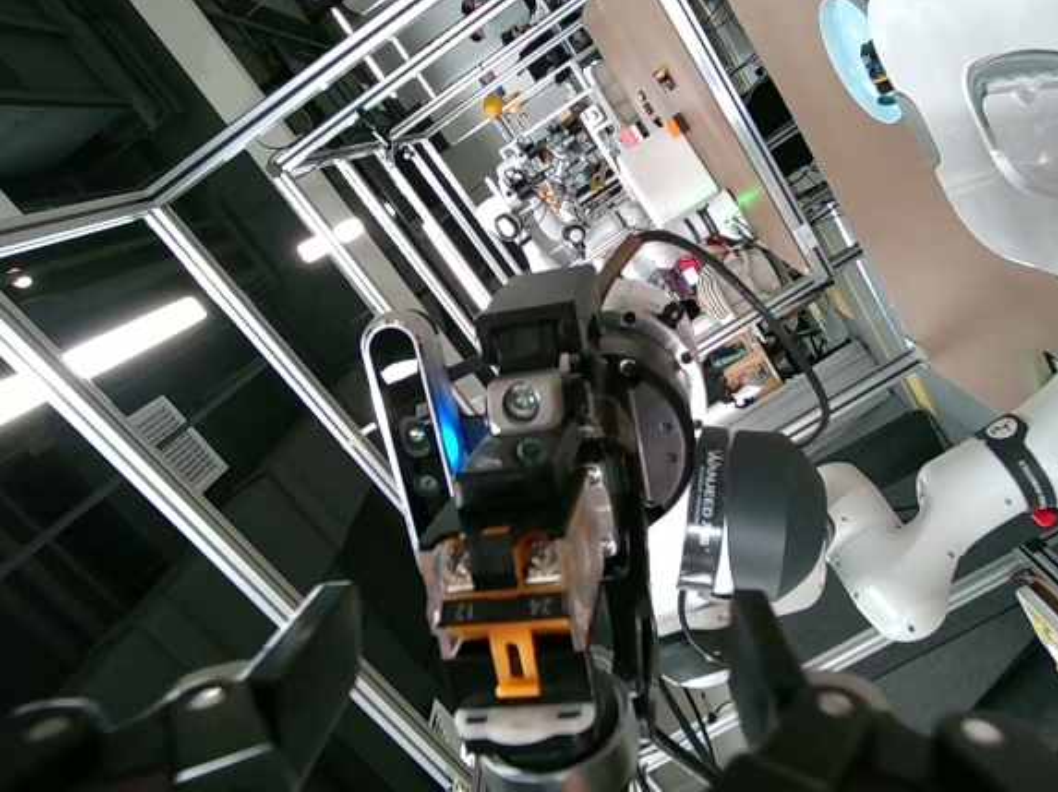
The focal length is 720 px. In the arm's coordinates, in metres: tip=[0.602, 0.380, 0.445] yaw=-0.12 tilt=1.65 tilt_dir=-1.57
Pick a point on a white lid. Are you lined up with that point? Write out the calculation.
White lid: pixel (1034, 128)
Spot straight below the gripper: (548, 611)
Offset right in the image: about 0.053 m
Offset up in the image: about -0.292 m (measured in the arm's xy plane; from this camera angle, the point appears above the landing spot)
Image right, in the arm's axes = (cos(yaw), sin(yaw)) = (cos(-0.12), sin(-0.12)) = (0.993, -0.120)
Image up, in the arm's axes = (-sin(yaw), cos(yaw)) = (0.120, 0.993)
Move = offset right * image right + offset up * image up = 0.053 * (0.993, -0.120) + (-0.292) * (0.120, 0.993) = (0.018, -0.296) m
Target = tip + move = (0.602, 0.380) + (0.018, -0.296) = (0.620, 0.084) m
Distance to move = sqrt(0.018^2 + (-0.296)^2) = 0.297 m
Lined up (within 0.02 m)? 0.297 >= 0.02, so no
